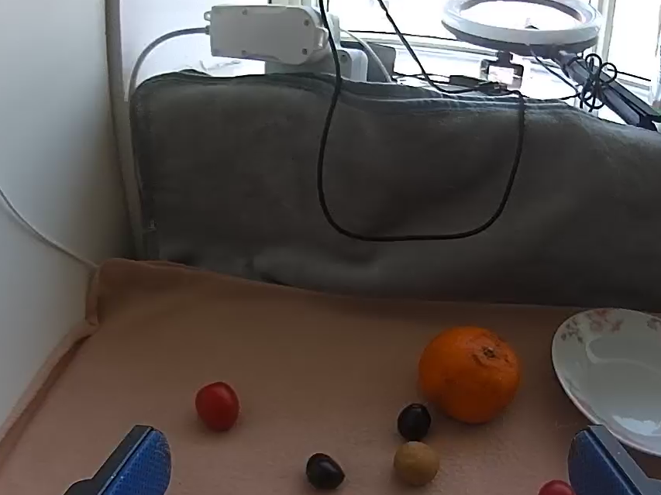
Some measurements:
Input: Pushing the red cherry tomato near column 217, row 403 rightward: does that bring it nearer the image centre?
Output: Yes
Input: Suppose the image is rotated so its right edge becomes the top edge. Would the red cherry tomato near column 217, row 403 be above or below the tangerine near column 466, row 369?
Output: Below
